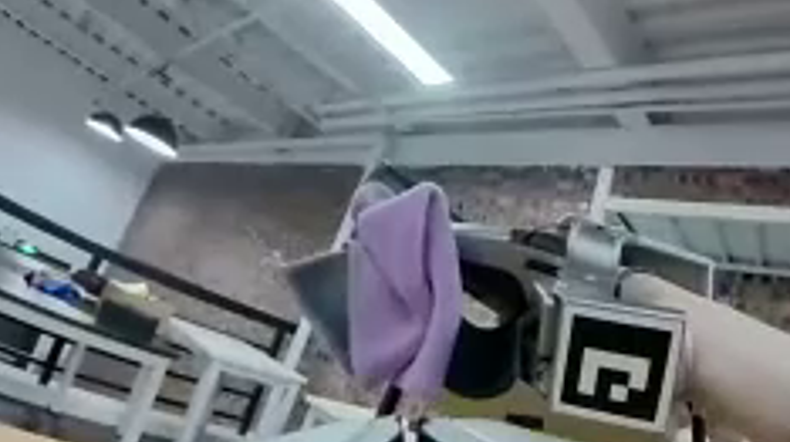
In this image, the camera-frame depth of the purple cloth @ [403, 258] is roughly 270 millimeters.
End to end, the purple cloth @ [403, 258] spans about 108 millimeters.
